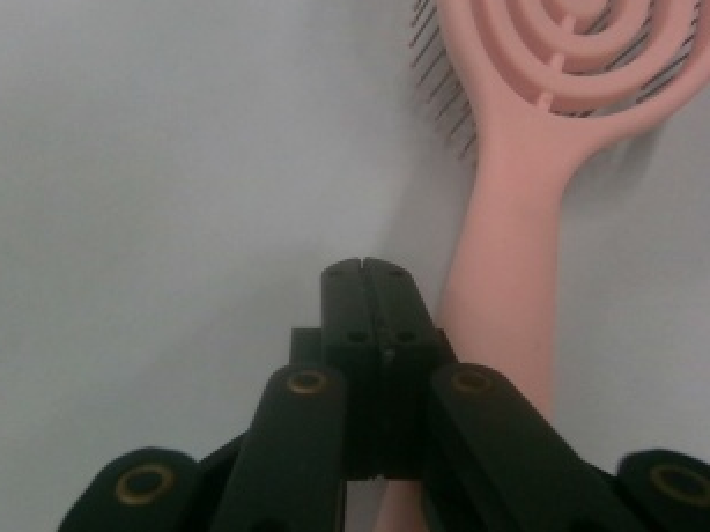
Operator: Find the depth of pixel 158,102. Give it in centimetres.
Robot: 12.9 centimetres.
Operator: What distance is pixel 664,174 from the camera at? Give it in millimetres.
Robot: 148 millimetres.
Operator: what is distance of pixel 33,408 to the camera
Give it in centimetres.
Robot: 10.3 centimetres.
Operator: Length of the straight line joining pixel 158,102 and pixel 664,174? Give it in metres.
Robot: 0.141 metres.
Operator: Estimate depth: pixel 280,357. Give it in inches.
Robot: 4.5 inches.
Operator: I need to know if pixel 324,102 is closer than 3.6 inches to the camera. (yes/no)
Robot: No.
